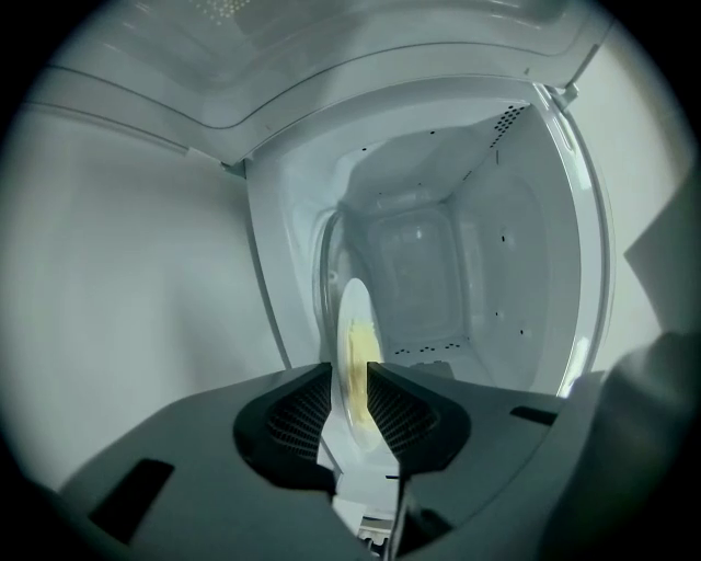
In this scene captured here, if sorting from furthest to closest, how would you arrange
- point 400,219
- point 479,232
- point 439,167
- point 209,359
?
point 400,219 → point 479,232 → point 439,167 → point 209,359

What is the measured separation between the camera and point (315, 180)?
12.6 centimetres

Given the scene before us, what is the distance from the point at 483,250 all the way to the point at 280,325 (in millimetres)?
287

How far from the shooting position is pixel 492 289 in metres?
0.212

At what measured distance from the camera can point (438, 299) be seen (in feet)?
1.019

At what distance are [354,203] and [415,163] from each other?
98mm

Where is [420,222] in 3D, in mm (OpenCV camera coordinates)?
(134, -116, 293)

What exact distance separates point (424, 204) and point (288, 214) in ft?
0.871

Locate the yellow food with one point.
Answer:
(359, 353)

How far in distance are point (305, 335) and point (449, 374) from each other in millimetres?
254

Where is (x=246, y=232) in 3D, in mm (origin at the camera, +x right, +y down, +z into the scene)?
(-86, -42, 123)

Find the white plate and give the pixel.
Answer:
(353, 329)

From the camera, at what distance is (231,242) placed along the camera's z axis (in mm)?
110

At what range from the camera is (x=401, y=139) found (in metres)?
0.111

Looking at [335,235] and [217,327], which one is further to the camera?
[335,235]

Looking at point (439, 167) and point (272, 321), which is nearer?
point (272, 321)

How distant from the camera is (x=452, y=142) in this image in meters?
0.110

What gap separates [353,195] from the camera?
20.0 cm

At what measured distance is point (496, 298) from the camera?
0.664ft
